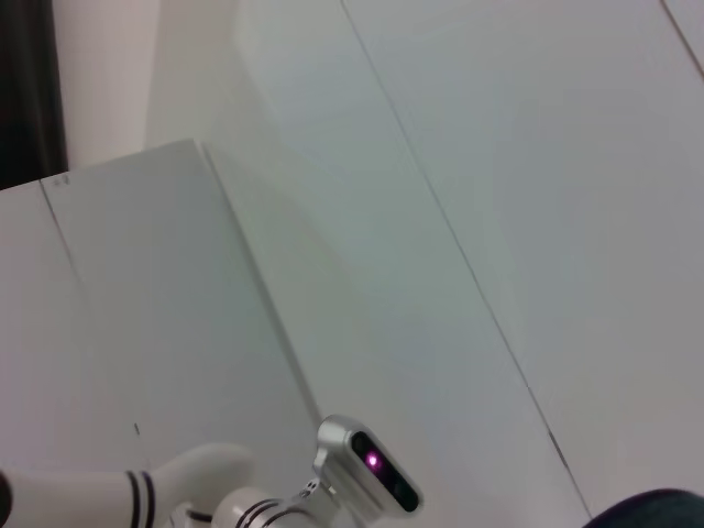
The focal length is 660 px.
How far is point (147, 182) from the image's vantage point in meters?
1.532

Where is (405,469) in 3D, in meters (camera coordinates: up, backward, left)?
(-0.352, -1.158, -0.080)

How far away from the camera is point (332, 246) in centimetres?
112.8

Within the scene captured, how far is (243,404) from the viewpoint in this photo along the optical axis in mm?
1468

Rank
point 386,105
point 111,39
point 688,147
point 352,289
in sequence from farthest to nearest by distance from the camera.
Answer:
point 111,39 > point 352,289 > point 386,105 > point 688,147

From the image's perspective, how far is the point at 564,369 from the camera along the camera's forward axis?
0.714 metres

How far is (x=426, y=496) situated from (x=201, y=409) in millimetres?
565

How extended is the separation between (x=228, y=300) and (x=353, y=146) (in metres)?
0.676

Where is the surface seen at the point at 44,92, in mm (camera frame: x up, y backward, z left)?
(731, -2834, 1327)

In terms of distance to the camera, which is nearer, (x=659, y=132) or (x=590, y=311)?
(x=659, y=132)

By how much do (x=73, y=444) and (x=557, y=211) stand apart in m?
1.157

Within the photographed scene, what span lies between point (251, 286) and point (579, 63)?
106.5cm

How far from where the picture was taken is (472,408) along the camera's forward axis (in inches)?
35.52

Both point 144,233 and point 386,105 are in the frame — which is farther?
point 144,233

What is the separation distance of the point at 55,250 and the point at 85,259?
0.064m

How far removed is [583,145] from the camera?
0.601 m

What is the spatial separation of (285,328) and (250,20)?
0.674 m

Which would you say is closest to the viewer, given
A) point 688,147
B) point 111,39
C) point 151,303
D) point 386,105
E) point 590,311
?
point 688,147

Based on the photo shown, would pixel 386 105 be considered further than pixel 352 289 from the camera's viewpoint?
No

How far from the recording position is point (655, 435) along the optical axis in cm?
64.0

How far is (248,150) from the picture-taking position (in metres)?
1.319

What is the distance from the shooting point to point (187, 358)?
4.810 ft

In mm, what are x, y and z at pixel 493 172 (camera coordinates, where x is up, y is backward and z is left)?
(100, -711, -143)
